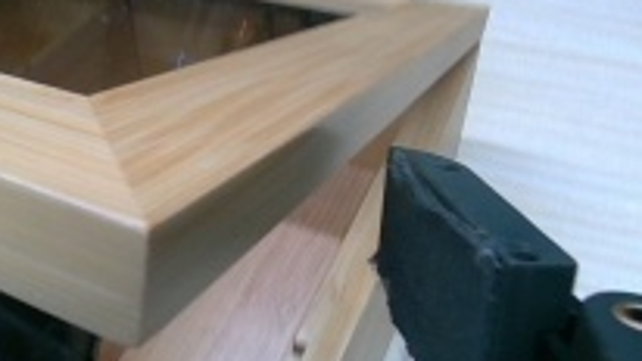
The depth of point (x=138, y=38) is 0.305 m.
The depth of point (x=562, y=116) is 0.353 m.
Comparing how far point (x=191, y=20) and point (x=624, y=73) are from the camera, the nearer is point (x=191, y=20).
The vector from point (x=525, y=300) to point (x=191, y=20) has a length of 0.247 m.
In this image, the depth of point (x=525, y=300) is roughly 0.075 m.
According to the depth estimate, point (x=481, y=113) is 0.353 m from the camera.
